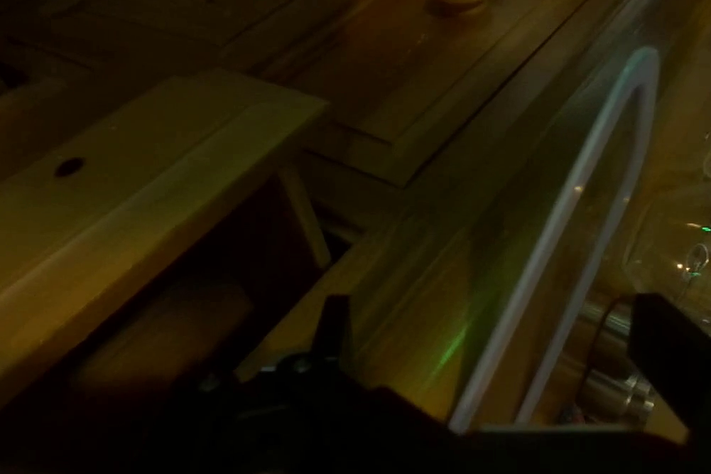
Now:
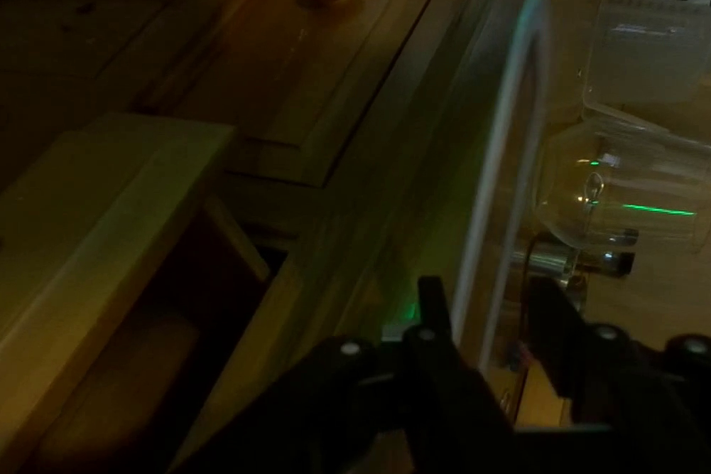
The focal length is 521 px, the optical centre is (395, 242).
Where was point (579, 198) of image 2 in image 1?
[679, 265]
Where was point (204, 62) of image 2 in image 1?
[322, 48]
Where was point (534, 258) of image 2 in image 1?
[612, 319]
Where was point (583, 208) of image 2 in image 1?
[681, 277]
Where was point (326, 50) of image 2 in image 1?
[441, 57]
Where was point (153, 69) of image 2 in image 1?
[274, 47]
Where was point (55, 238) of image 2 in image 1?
[132, 170]
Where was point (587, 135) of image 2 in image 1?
[703, 197]
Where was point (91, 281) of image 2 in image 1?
[151, 218]
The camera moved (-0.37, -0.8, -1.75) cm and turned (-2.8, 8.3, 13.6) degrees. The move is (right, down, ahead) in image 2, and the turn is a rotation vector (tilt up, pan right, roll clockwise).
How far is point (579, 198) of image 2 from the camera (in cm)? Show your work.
In image 1: (679, 265)
Lens distortion: small
Without the rotation = (679, 265) rotated by (2.8, -8.3, -13.6) degrees = (583, 184)
Disparity in y = 184 - 198 = -14 px
Pixels from centre = 184 - 242 = -58 px
Depth = (focal length * move down - pixels from centre * move ahead) / disparity = (521 * (-0.8) - (-58) * (-1.75)) / (-14) = (-416.8 - 101.5) / (-14) = -518.3 / (-14) = 37.0 cm
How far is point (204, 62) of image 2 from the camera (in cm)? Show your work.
In image 1: (322, 48)
Lens distortion: small
Without the rotation = (322, 48) rotated by (2.8, -8.3, -13.6) degrees = (191, 44)
Disparity in y = 44 - 62 = -18 px
Pixels from centre = 44 - 242 = -198 px
Depth = (focal length * move down - pixels from centre * move ahead) / disparity = (521 * (-0.8) - (-198) * (-1.75)) / (-18) = (-416.8 - 346.5) / (-18) = -763.3 / (-18) = 42.4 cm
